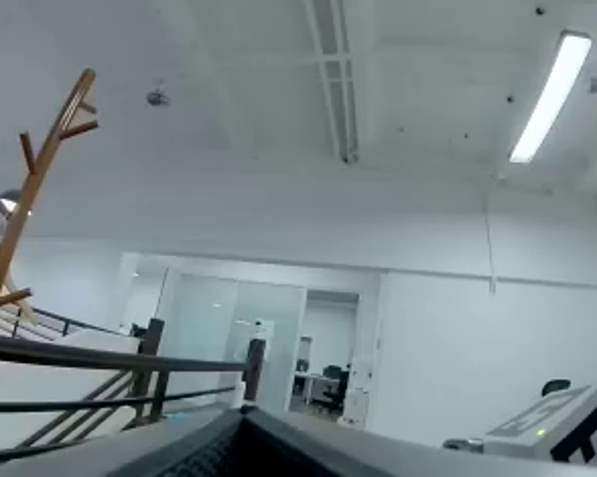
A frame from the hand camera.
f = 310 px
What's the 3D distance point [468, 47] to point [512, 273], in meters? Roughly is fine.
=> 2.07 m
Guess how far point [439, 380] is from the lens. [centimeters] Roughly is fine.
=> 267 cm
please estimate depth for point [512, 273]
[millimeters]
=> 2820 mm
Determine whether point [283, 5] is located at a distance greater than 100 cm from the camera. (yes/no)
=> Yes
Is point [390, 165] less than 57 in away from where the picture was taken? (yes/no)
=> No
